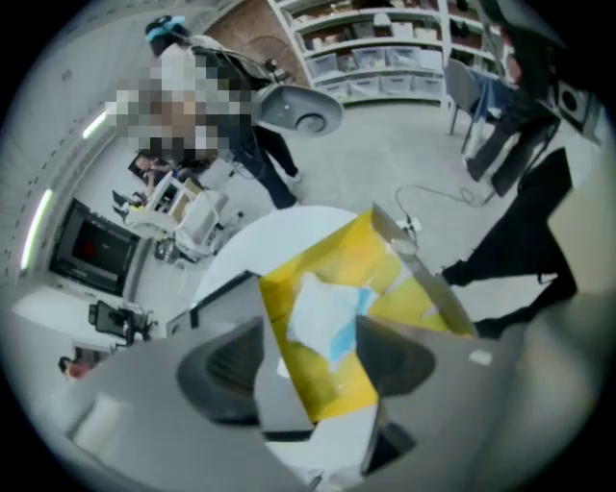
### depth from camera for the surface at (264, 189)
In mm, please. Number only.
1491

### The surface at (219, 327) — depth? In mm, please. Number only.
166

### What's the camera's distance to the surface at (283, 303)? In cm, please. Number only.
21

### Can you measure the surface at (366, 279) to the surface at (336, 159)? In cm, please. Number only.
146

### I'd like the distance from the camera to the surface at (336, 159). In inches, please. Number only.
51

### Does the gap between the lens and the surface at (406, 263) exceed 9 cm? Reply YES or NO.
YES

